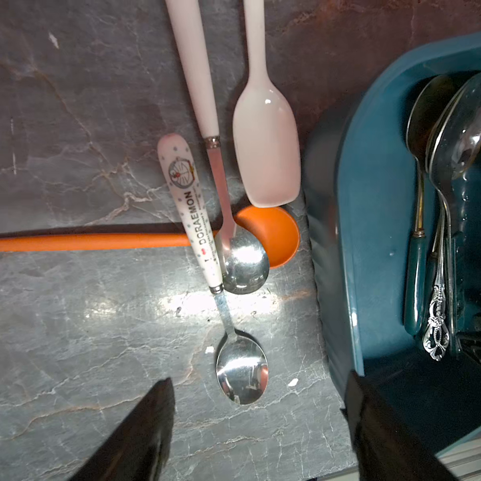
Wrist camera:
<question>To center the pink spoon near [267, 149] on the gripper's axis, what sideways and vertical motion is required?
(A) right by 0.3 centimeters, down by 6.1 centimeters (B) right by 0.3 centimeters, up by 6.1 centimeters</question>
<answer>B</answer>
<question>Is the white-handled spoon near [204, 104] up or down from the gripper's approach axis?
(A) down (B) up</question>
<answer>B</answer>
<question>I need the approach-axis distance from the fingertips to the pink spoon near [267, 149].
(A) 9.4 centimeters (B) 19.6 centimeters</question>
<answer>A</answer>
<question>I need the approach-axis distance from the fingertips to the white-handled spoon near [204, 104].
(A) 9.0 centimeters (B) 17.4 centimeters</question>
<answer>A</answer>
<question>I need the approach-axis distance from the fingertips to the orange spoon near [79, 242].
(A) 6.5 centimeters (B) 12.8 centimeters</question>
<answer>A</answer>
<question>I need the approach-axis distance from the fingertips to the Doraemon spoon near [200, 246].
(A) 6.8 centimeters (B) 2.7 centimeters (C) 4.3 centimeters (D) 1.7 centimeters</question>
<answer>A</answer>
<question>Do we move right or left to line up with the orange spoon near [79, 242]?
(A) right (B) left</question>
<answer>B</answer>
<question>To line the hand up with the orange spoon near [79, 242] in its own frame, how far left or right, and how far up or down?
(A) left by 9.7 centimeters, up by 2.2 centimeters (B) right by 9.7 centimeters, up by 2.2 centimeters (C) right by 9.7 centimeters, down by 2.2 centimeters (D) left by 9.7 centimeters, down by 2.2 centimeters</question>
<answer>A</answer>
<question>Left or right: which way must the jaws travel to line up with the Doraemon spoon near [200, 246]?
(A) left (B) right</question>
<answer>A</answer>
